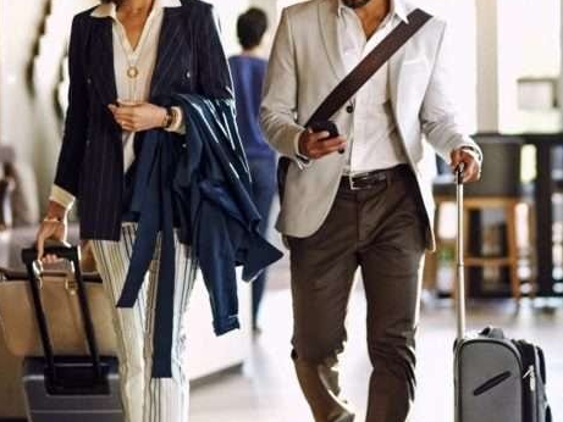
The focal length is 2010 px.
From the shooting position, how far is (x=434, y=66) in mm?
4862

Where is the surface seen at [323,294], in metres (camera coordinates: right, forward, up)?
(0.10, 4.84, -0.20)

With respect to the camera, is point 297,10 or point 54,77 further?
point 54,77

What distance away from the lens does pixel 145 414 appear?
4.92 meters

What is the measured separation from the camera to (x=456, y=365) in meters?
4.80

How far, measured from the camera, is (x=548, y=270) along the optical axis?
13.6m

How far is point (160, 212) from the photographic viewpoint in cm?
482

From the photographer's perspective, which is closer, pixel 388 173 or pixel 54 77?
pixel 388 173

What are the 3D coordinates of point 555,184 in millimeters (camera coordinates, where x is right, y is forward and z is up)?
(1870, 13712, 180)

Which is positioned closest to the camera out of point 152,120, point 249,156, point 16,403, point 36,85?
point 152,120

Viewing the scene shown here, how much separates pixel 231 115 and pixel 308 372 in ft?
2.19

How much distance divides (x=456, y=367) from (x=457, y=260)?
277mm

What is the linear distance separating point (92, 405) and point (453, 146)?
4.55 feet

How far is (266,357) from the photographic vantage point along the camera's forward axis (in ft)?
32.9

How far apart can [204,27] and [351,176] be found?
526 mm

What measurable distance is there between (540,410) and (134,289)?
1.01m

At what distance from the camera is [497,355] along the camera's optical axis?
15.6ft

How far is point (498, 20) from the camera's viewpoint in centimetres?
1778

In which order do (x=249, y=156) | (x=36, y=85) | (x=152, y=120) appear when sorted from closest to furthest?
(x=152, y=120)
(x=249, y=156)
(x=36, y=85)

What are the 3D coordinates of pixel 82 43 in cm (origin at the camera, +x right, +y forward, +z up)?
(-48, 491, 41)

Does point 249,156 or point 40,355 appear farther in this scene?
point 249,156

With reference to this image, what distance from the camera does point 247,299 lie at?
9887 mm

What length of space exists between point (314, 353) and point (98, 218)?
62 centimetres
